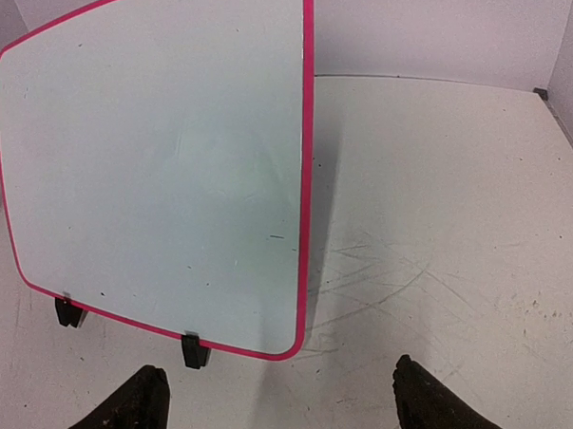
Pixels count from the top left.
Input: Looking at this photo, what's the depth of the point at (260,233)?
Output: Around 8.2 inches.
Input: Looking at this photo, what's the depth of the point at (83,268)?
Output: Around 10.3 inches.
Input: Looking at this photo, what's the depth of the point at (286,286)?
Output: Around 8.4 inches.
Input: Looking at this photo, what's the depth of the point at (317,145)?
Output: Around 16.6 inches.
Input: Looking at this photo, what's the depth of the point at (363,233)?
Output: Around 12.8 inches.
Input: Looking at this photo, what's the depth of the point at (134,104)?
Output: Around 8.1 inches.
